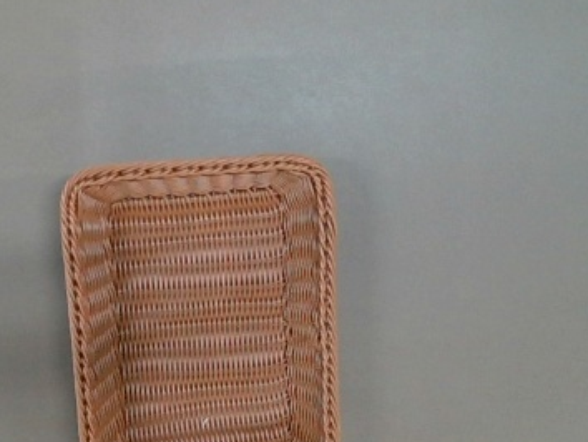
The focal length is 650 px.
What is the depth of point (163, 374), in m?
0.654
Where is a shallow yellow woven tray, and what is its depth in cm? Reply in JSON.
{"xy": [201, 261], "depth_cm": 63.6}
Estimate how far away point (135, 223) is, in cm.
62.8
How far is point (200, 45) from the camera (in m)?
0.609
